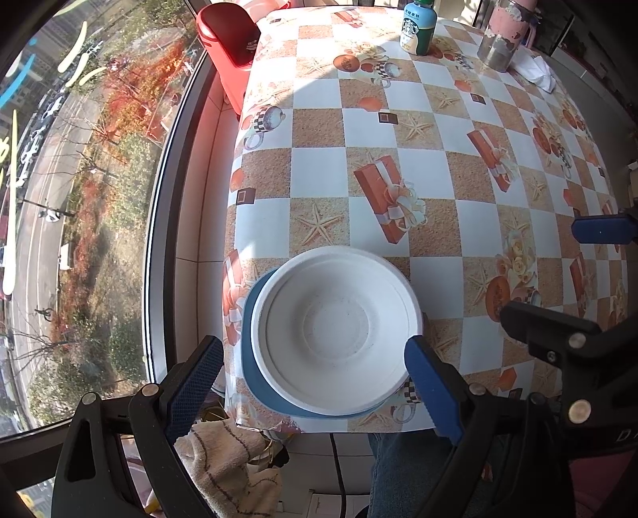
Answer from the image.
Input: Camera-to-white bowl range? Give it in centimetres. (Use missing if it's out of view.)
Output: The white bowl lies at roughly 23.2cm from the camera.
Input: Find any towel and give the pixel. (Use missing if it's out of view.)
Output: x=227, y=466
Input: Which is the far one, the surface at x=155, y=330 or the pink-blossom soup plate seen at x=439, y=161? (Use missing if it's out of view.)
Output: missing
